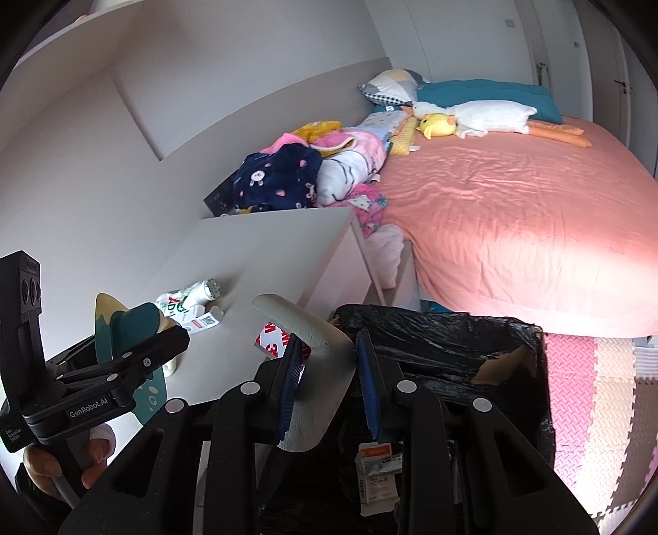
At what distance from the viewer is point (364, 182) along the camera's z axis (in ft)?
2.817

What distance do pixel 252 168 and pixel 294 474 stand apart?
2.334ft

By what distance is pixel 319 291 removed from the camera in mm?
348

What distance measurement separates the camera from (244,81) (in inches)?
26.34

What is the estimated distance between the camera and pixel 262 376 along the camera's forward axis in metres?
0.089

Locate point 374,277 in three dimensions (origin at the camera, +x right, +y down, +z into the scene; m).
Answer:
(0.092, 0.001, 0.518)

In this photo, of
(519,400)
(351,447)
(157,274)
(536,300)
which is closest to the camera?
(519,400)

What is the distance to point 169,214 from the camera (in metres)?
0.574

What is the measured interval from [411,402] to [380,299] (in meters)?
0.502

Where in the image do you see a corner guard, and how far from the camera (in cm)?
(317, 371), 10.6 cm

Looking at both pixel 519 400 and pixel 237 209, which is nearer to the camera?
pixel 519 400

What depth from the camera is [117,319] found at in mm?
134

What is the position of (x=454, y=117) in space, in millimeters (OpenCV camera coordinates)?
(680, -868, 1055)

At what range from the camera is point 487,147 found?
912mm

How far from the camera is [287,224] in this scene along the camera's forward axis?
0.437 metres

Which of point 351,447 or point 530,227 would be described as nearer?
point 351,447

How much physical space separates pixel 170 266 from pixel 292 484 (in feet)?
1.787

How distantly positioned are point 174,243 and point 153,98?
1.433ft
